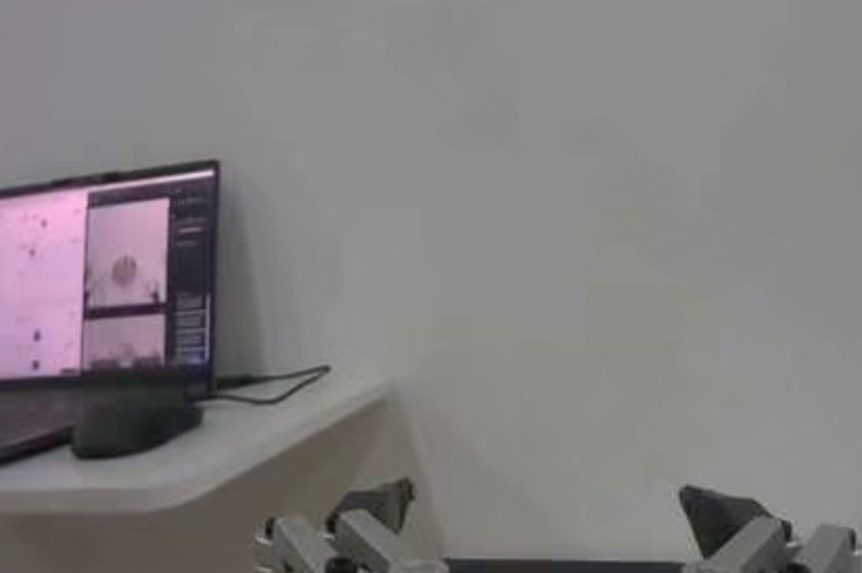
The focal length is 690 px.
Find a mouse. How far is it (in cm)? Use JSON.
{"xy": [126, 427], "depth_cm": 50.3}
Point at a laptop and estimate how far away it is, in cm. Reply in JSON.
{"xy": [88, 249], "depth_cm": 79.1}
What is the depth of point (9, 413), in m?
0.652
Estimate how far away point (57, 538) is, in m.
0.867
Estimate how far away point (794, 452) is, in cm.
65.9
